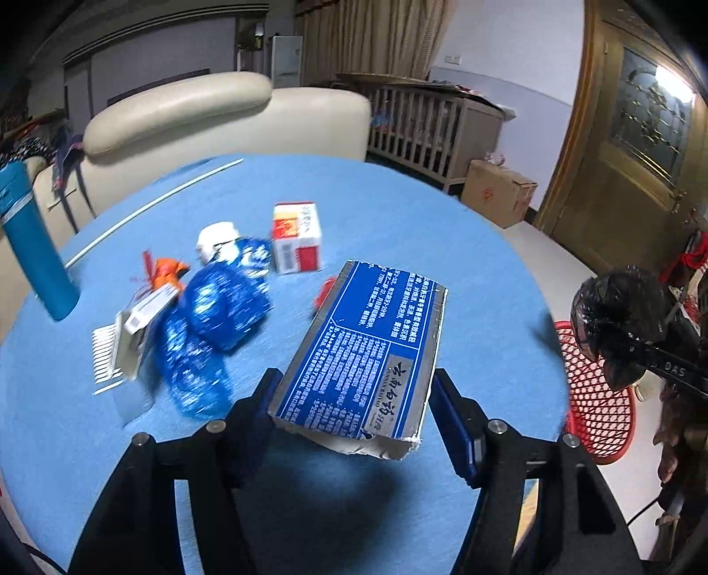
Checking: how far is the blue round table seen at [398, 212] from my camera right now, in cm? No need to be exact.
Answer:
about 43 cm
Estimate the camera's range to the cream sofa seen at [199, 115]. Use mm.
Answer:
about 466 mm
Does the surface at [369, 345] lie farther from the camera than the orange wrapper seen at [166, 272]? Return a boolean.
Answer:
false
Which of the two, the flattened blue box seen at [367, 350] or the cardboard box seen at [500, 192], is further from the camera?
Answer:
the cardboard box
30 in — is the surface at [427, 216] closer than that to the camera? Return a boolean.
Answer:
true
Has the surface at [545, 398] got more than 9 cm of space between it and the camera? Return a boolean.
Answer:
true
